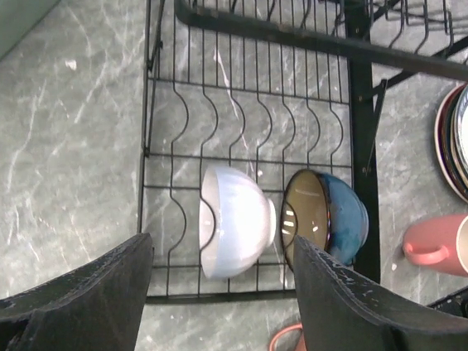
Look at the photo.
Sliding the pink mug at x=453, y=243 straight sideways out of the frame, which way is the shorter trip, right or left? right
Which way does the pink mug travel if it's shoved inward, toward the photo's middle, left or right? left
